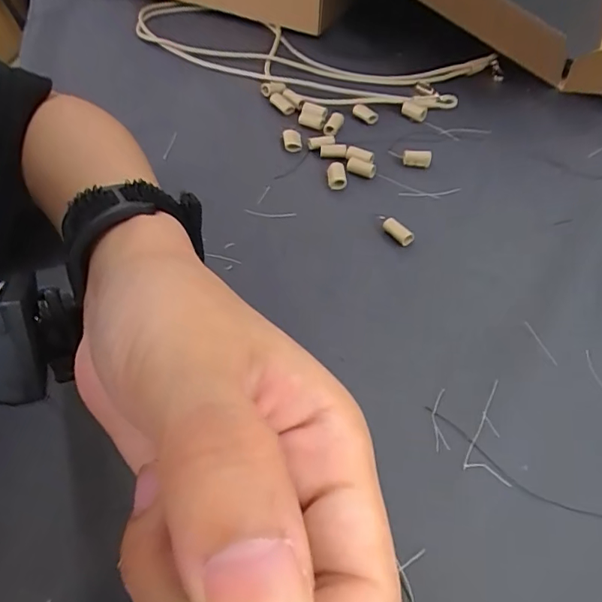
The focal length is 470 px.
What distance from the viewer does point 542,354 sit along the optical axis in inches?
10.28

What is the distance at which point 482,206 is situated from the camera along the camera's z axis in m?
0.348

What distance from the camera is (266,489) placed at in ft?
0.227

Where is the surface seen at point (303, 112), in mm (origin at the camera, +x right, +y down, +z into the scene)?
(2, -157, 397)

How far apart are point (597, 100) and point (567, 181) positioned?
0.443 feet

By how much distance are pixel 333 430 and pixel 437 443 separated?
14.5cm

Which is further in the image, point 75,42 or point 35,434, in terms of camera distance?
point 75,42

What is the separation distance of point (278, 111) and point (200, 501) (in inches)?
15.52

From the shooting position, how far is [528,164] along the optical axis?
38.2cm

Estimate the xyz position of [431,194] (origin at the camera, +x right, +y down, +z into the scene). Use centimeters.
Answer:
(9.7, -7.9, 35.2)

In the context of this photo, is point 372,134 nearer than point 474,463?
No

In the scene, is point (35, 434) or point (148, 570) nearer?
point (148, 570)

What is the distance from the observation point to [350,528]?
0.292 feet

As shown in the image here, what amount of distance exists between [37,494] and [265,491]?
18.8 centimetres

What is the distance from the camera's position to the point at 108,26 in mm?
506

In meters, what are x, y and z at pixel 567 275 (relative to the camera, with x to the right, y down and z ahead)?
(0.172, -0.017, 0.306)

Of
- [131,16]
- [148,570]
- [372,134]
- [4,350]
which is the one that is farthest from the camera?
[131,16]

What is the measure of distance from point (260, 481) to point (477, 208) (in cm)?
32.3

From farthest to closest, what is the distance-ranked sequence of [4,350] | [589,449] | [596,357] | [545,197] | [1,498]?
[545,197], [596,357], [589,449], [1,498], [4,350]

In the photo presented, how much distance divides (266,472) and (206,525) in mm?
11

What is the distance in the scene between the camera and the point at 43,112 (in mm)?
264

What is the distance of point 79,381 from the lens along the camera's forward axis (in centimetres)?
14.1

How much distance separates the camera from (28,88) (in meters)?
0.263
